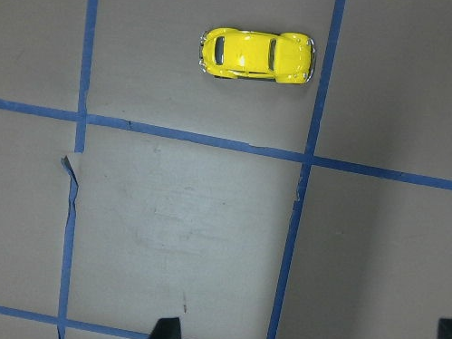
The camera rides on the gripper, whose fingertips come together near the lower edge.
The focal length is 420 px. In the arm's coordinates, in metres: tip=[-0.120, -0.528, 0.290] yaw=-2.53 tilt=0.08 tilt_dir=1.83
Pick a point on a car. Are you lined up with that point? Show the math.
Car: pixel (233, 53)
Going straight down, the gripper lands at: (292, 181)
Gap right in the image: about -0.056 m
Gap up in the image: about 0.129 m
Image right, in the arm's axes = (cos(yaw), sin(yaw)) = (cos(-2.53), sin(-2.53)) = (-0.819, -0.574)
Image up, in the arm's axes = (-sin(yaw), cos(yaw)) = (0.574, -0.819)
Move = gap right * image right + gap up * image up = -0.056 * (-0.819, -0.574) + 0.129 * (0.574, -0.819) = (0.120, -0.074) m
Goal = tip + move = (-0.120, -0.528) + (0.120, -0.074) = (0.000, -0.602) m
Length of the move = sqrt(0.120^2 + (-0.074)^2) = 0.141 m
Lined up (within 0.02 m)? 0.141 >= 0.02, so no
